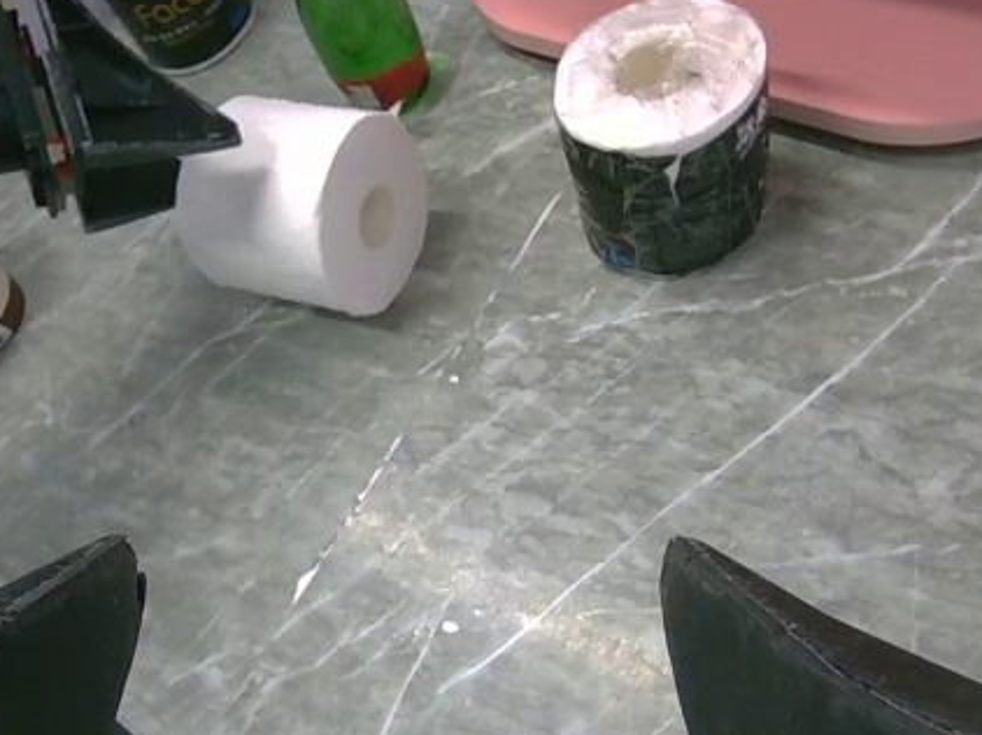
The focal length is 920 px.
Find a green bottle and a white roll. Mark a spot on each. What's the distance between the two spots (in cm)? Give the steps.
Green bottle: pixel (357, 19), depth: about 56.7 cm
White roll: pixel (306, 212), depth: about 46.8 cm
Difference across the image: about 14.7 cm
Depth difference = 56.7 - 46.8 = 9.9 cm
Total distance = sqrt(difference across the image^2 + depth difference^2) = sqrt(14.7^2 + 9.9^2) = 17.7 cm
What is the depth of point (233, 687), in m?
0.478
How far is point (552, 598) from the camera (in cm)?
44.1
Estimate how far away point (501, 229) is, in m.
0.555
